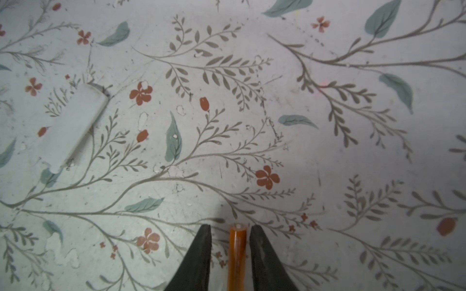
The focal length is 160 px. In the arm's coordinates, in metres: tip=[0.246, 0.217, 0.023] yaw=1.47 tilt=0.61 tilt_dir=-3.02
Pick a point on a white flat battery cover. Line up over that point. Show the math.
White flat battery cover: pixel (73, 126)
Where the gripper would land: (230, 230)
Error right in the image ≈ -0.113 m
Error up in the image ≈ 0.062 m
Image right, in the arm's axes = (cos(yaw), sin(yaw)) = (cos(1.47), sin(1.47)) = (0.101, 0.995)
Image up, in the arm's axes = (-sin(yaw), cos(yaw)) = (-0.995, 0.101)
Move = error right · image right + error up · image up = -0.113 · (0.101, 0.995) + 0.062 · (-0.995, 0.101) = (-0.073, -0.106) m
Target = tip + move = (0.246, 0.217) + (-0.073, -0.106) = (0.173, 0.111) m
Length of the move = √((-0.073)² + (-0.106)²) = 0.129 m
Lined up already (within 0.02 m)? 0.129 ≥ 0.02, so no
